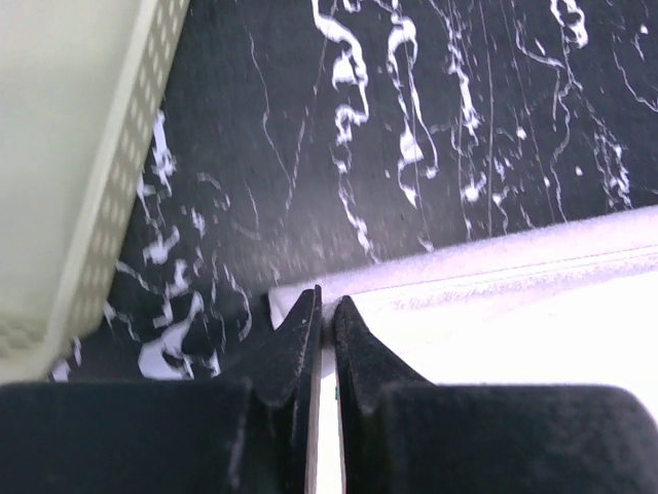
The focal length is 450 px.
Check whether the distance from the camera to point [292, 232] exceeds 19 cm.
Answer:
Yes
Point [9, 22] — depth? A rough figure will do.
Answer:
Around 23 cm
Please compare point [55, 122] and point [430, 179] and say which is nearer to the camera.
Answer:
Point [55, 122]
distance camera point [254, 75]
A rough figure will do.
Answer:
Around 26 cm
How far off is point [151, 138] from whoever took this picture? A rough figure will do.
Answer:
Around 25 cm
